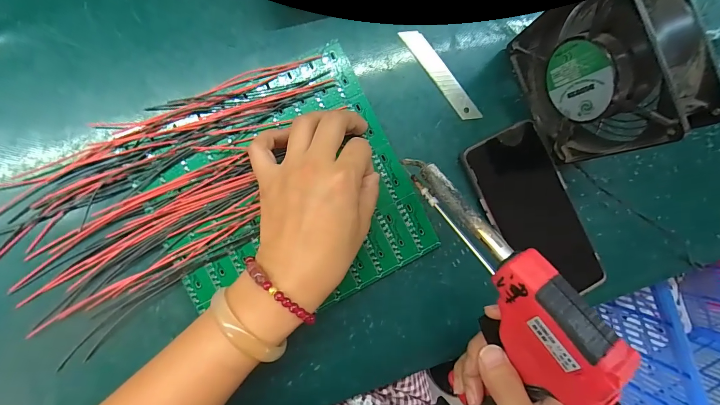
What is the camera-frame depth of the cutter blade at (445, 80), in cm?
31.3
